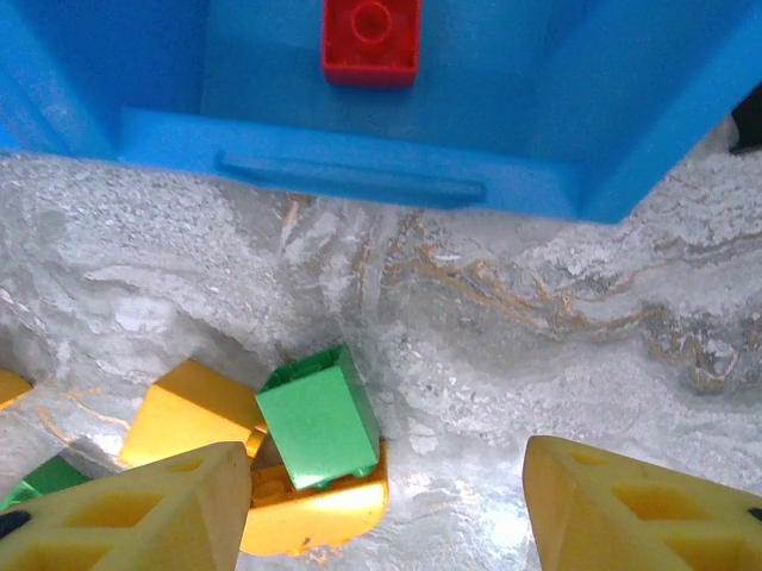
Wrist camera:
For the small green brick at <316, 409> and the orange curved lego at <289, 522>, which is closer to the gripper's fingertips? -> The small green brick.
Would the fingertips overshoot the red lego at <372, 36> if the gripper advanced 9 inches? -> Yes.
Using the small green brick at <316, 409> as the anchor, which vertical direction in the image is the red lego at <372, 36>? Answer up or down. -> Up.
